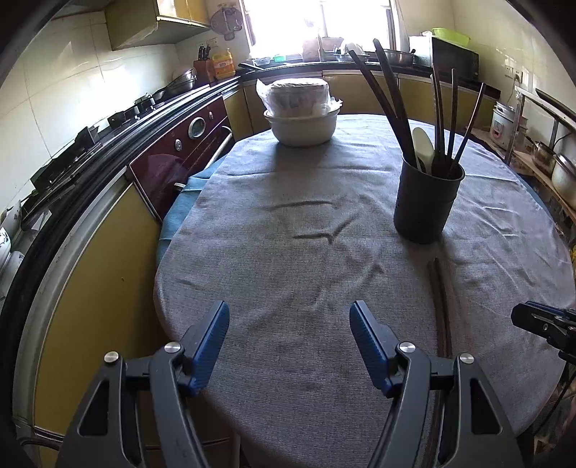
The camera depth at the spot at column 183, row 328 is 227 mm.
Of the spot at column 211, row 177 and the spot at column 239, row 105, the one sitting further away is the spot at column 239, row 105.
The distance from the camera to the spot at column 121, row 343 is 247 mm.
The spot at column 183, row 328 and the spot at column 367, row 387 sit about 208 mm from each other.
